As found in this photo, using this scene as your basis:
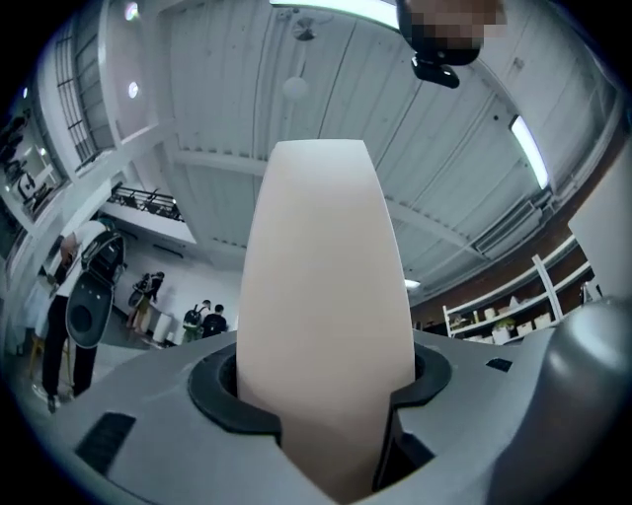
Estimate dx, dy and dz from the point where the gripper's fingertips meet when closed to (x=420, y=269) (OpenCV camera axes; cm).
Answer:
(235.6, 35.8, 301.7)

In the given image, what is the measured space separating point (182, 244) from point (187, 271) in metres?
0.790

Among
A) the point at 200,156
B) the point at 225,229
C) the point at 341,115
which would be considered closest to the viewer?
the point at 341,115

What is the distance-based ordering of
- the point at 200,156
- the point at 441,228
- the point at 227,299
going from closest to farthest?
the point at 200,156 < the point at 441,228 < the point at 227,299

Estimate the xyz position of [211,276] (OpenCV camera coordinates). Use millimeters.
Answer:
(-3013, 682, 3623)

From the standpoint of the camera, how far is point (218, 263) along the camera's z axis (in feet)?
12.214

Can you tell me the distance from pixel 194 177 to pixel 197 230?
1292 mm

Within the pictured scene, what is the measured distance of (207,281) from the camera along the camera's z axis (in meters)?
3.516

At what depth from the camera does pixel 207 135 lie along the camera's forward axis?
133.7cm

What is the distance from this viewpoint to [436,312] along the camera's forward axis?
3.257 metres

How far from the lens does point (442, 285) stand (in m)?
3.381

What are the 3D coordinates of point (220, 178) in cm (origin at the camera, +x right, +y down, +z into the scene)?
(-146.6, -110.5, 184.3)

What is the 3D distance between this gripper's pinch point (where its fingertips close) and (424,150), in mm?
2069

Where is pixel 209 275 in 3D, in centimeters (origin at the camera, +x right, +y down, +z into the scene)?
(-307.9, 65.6, 361.8)

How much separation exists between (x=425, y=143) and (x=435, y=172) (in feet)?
1.358

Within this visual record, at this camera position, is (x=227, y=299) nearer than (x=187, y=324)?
No

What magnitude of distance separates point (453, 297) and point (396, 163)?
3.598m

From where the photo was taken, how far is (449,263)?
2784 millimetres

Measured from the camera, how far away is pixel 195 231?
2632 mm

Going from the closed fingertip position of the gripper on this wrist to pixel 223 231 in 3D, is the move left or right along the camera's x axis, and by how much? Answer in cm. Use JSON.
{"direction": "left", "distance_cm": 202.4}

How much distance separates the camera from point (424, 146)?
1.263m

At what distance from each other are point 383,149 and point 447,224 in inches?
67.01

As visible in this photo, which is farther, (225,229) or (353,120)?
(225,229)

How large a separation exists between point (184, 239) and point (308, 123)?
12.330 feet

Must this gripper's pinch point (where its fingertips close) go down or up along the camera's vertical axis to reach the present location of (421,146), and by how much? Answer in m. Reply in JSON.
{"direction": "up", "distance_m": 1.243}

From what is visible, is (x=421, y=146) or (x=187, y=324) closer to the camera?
(x=421, y=146)

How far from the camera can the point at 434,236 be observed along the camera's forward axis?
7.482 feet
